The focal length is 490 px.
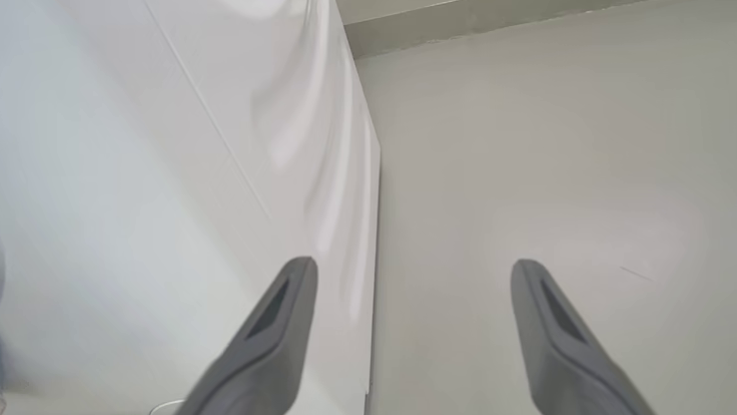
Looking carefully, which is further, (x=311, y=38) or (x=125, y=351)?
(x=311, y=38)

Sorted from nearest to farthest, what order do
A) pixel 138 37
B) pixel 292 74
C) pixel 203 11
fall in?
pixel 138 37 < pixel 203 11 < pixel 292 74

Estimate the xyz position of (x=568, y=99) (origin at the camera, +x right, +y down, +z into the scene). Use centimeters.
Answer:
(30.0, -16.1, 71.8)

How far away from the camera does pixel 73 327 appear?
0.30m

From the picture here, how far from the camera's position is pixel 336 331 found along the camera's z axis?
0.39 meters

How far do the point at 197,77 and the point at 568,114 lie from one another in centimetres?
59.6

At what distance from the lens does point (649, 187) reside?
22.12 inches

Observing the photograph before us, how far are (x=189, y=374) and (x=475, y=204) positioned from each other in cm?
39.5

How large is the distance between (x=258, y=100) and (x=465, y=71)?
0.60 m

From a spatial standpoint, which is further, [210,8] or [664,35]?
[664,35]

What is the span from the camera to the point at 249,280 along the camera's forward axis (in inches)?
10.47

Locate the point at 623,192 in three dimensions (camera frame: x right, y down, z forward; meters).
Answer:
(0.303, -0.016, 0.567)

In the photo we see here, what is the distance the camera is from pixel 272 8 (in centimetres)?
34.7

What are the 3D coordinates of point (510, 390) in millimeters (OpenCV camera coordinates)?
(127, 165, 438)

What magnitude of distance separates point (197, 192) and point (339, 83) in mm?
318

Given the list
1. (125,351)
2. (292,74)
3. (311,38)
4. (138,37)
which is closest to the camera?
(138,37)

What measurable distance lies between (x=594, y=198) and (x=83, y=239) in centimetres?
52.5

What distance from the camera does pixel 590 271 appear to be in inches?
19.92

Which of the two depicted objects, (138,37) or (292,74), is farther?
(292,74)

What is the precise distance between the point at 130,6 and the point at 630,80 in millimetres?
719

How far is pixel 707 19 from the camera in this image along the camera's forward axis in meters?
0.77

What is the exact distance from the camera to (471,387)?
0.45 metres

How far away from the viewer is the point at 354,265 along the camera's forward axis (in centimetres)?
47.3
